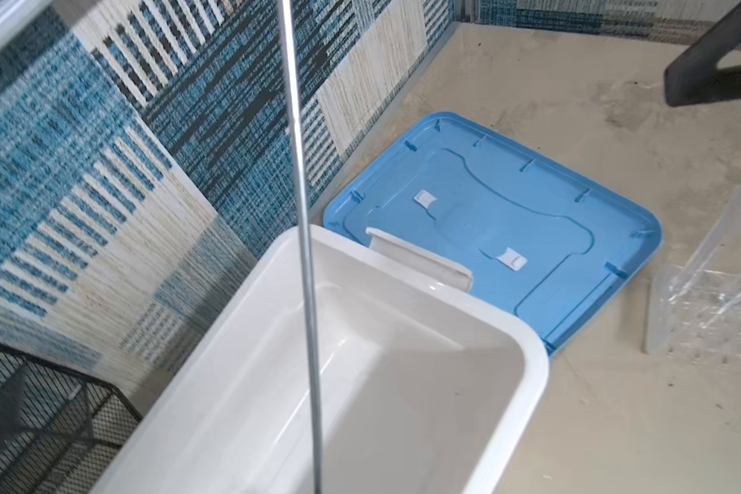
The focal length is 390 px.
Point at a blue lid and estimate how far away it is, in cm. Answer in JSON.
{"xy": [550, 240], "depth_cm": 44.7}
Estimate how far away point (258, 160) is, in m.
0.522
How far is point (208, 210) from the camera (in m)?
0.495
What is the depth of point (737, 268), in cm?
37.9
